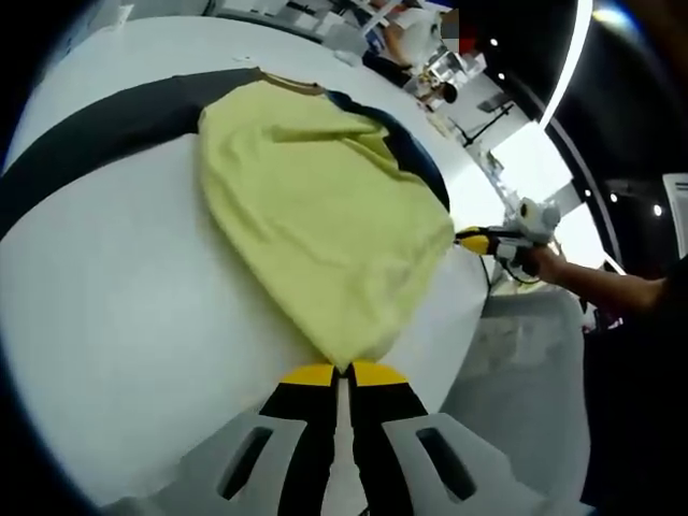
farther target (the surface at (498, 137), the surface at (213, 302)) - The surface at (498, 137).
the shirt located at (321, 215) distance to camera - 18.4 cm.
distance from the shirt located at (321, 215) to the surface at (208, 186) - 9.3 cm.
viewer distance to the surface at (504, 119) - 363.3 cm.
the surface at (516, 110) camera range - 339.8 cm.
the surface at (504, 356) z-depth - 24.7 cm.
